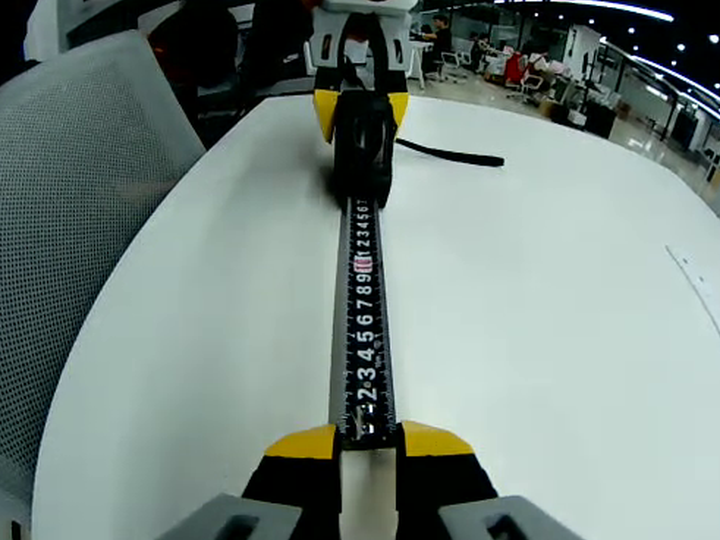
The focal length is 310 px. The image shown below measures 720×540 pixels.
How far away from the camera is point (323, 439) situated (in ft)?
0.289

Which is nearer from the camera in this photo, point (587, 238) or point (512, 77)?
point (587, 238)

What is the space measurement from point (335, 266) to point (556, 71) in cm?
526.2

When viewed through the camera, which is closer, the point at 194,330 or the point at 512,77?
the point at 194,330

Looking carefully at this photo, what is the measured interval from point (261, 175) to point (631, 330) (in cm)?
35.4

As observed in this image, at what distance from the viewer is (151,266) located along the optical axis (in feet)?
0.646

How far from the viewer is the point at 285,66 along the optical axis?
892mm

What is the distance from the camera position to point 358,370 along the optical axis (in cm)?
13.7

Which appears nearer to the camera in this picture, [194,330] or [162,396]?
[162,396]

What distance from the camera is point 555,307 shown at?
0.586 ft

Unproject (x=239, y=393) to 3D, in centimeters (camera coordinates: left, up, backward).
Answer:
(6.0, -6.0, -13.7)

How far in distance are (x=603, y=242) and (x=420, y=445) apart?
10.99 inches

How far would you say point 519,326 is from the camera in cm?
16.8

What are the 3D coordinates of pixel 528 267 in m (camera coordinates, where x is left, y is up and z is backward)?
(-0.124, 0.002, -0.205)

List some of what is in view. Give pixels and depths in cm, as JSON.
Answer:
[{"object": "thin black strap", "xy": [447, 156], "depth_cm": 32.3}, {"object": "case", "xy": [364, 159], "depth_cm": 21.6}, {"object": "blade", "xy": [362, 335], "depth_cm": 15.2}]

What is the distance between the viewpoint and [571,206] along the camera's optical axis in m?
0.278

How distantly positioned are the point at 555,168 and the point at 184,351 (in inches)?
17.98

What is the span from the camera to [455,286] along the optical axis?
190 mm
